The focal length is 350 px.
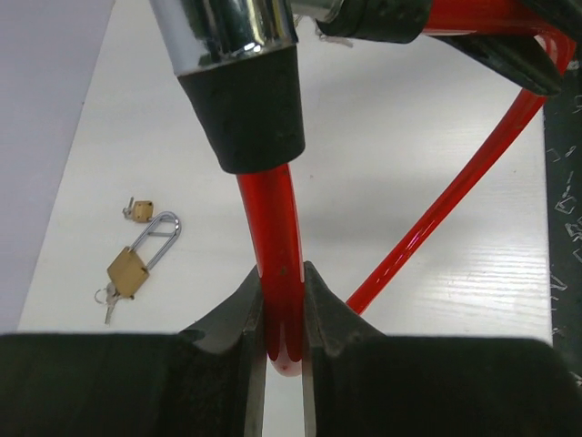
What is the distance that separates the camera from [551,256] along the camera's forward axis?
326mm

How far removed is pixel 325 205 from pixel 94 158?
42.3 cm

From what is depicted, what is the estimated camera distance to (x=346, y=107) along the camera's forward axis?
0.432 meters

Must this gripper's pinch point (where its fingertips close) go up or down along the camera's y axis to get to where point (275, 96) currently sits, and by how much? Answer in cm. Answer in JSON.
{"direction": "up", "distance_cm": 4.1}

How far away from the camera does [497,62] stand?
11.6 centimetres

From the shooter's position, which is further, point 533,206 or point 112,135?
point 112,135

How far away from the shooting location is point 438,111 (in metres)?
0.387

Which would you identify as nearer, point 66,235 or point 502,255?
point 502,255

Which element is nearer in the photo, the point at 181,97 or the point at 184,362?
the point at 184,362

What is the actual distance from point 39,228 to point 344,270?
0.514 metres

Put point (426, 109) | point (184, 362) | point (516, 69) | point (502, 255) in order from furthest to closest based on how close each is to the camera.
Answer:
point (426, 109) > point (502, 255) > point (516, 69) > point (184, 362)

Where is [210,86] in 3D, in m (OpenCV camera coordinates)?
(-0.014, -0.024, 0.061)

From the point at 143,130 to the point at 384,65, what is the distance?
37.8 centimetres

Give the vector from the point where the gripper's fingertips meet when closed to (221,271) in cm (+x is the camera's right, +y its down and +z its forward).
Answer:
(-8.5, 4.1, 28.8)

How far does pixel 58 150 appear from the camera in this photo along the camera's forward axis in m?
0.601

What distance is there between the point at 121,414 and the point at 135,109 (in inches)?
25.20

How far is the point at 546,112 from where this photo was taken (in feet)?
1.175

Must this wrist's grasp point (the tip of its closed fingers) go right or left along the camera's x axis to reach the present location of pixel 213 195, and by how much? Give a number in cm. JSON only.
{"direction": "left", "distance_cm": 10.3}

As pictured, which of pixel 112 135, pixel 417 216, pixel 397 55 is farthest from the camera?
pixel 112 135

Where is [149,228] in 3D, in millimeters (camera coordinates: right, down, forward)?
(-202, 8, 497)

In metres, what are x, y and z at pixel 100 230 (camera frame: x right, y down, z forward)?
(-0.295, 0.011, 0.539)

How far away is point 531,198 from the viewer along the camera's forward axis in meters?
0.332

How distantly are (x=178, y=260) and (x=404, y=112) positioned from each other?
1.100 feet

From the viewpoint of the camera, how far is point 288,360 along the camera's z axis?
4.48 inches

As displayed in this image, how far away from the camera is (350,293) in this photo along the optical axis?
14.60 inches

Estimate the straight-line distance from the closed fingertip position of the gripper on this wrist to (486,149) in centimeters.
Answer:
12.7

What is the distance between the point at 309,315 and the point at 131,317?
45.2 centimetres
